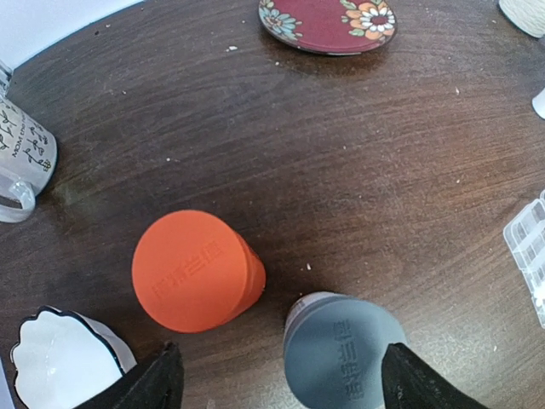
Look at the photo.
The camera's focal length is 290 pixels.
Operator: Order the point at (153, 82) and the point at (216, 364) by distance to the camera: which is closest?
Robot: point at (216, 364)
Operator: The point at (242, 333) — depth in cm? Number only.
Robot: 20.4
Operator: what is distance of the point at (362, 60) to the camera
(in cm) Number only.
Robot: 26.6
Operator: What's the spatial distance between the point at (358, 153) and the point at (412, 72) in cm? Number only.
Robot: 12.8
